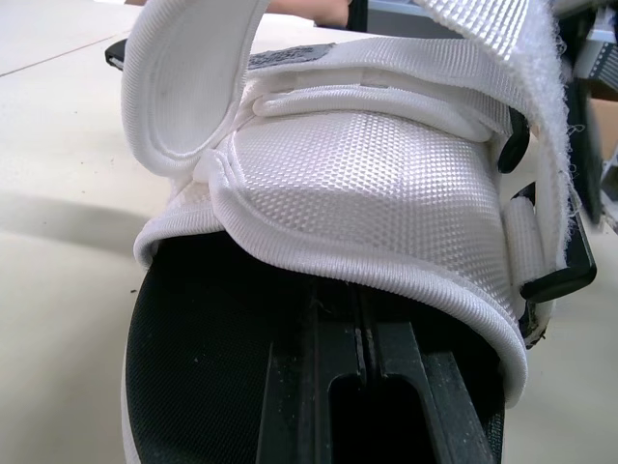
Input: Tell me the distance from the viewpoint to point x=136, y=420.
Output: 7.7 centimeters
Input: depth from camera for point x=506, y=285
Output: 7.8 centimeters
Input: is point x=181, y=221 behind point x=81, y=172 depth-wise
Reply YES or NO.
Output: NO
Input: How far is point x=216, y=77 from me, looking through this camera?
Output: 9.4 centimeters
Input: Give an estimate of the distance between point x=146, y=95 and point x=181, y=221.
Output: 2.7 centimeters
